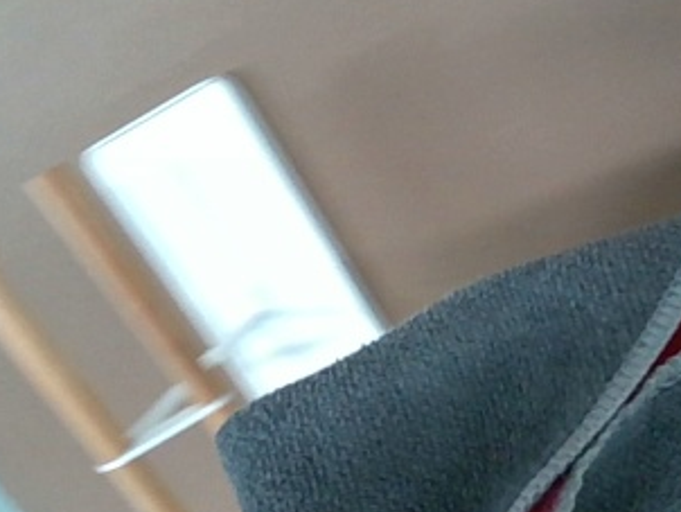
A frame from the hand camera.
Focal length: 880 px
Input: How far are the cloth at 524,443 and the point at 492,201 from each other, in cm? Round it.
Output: 25 centimetres
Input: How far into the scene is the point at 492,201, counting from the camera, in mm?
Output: 404 millimetres
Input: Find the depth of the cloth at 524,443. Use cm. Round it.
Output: 17 centimetres
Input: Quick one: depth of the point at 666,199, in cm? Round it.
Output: 37 centimetres
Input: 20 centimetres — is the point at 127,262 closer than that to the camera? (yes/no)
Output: No
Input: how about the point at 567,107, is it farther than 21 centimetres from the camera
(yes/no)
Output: Yes
